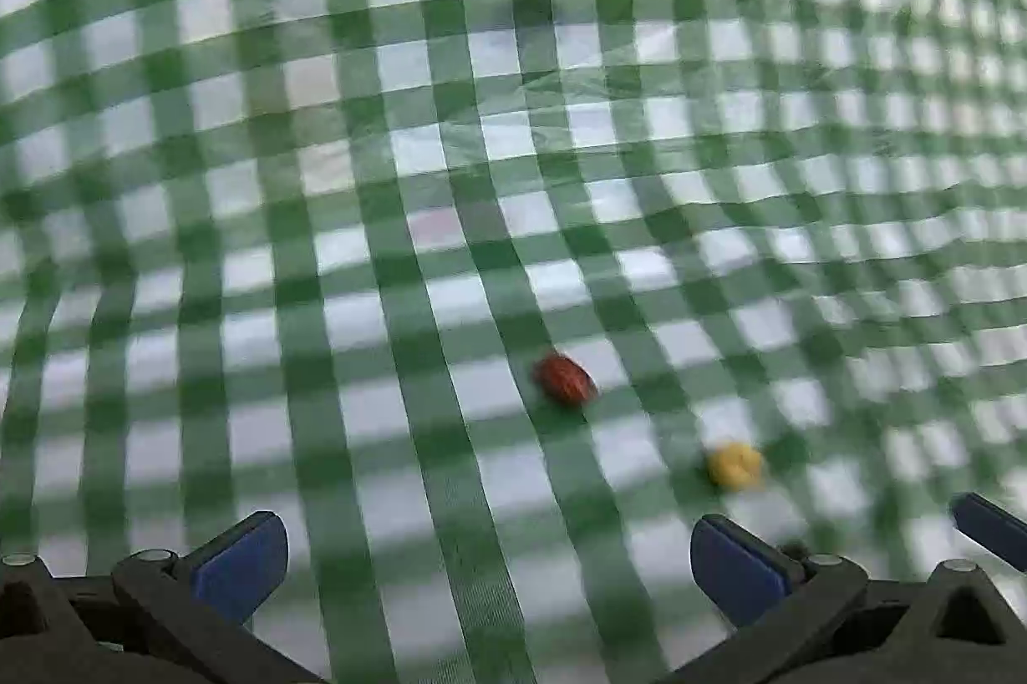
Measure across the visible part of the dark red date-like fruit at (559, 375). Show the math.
Physical size ≈ 3.2 cm
Opposite edges: (543, 359), (586, 402)
Size in the image = sqrt((586 - 543)^2 + (402 - 359)^2) = 61 px
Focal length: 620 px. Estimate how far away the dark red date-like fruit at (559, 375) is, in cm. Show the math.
Distance from the camera = focal length * physical size / size in the image = 620 * 3.2 / 61 = 32.5 cm
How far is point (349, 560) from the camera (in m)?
0.28
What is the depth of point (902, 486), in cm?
30.3
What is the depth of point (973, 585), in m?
0.07
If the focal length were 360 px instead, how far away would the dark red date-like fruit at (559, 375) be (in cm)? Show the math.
Distance from the camera = focal length * physical size / size in the image = 360 * 3.2 / 61 = 18.9 cm
